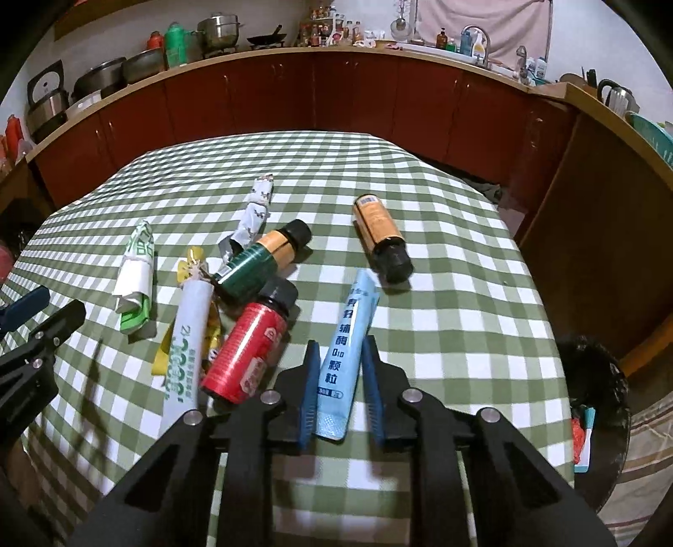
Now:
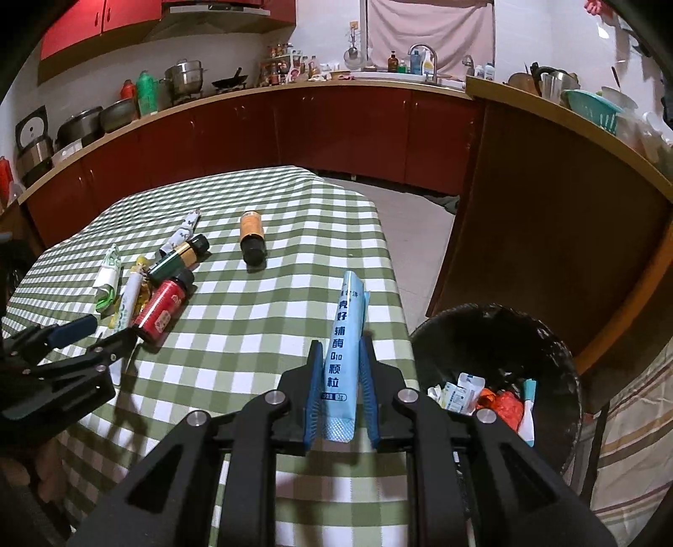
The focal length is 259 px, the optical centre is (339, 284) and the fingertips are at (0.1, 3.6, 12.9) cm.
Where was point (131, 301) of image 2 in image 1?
[197, 334]
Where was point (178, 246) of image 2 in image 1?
[263, 237]
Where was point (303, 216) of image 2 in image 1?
[431, 213]
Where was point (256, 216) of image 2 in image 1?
[381, 205]
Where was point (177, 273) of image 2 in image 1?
[270, 288]
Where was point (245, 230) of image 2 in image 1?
[377, 227]
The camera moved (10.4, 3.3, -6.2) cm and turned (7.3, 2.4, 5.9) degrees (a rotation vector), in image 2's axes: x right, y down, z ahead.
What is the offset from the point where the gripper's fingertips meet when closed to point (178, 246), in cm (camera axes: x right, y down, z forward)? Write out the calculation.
Match in image 1: (263, 237)
Lens distortion: too large to triangulate
Depth ~ 21.4 cm
Right of the camera ~ -15.7 cm
Down from the camera ~ -3.7 cm
From the fingertips = (right, down, depth) - fingertips = (-15.7, -3.7, 21.4) - (0.1, 3.6, 12.9) = (-15.8, -7.3, 8.5) cm
Between the fingers? no
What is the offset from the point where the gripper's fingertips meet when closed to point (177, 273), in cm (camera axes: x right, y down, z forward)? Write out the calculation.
Match in image 1: (270, 288)
Lens distortion: too large to triangulate
Depth ~ 19.0 cm
Right of the camera ~ -13.9 cm
Down from the camera ~ -1.0 cm
From the fingertips = (right, down, depth) - fingertips = (-13.9, -1.0, 19.0) - (0.1, 3.6, 12.9) = (-14.0, -4.6, 6.1) cm
Between the fingers? no
